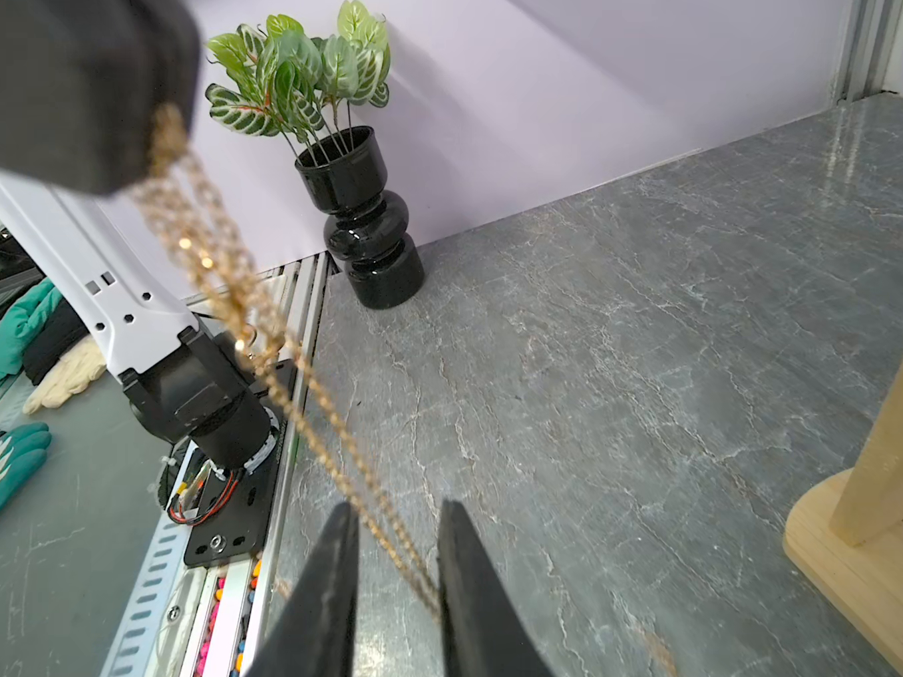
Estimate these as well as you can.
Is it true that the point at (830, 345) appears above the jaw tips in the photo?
Yes.

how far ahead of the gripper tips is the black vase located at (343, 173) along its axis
About 37.9 cm along the axis.

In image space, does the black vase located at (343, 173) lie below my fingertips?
No.

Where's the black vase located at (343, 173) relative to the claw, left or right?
Left, no doubt.

